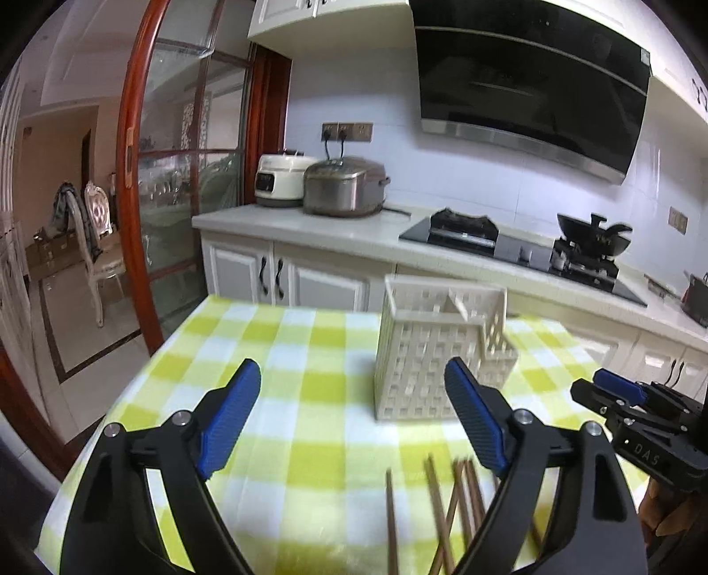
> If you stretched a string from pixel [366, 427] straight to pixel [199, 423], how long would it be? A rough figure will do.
246 mm.
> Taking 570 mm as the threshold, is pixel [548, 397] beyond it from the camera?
No.
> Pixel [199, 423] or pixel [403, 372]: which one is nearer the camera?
Pixel [199, 423].
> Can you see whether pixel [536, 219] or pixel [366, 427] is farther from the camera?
Pixel [536, 219].
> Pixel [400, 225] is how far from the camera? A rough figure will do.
872 mm.
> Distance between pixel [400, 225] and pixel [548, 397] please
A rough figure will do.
688 mm.
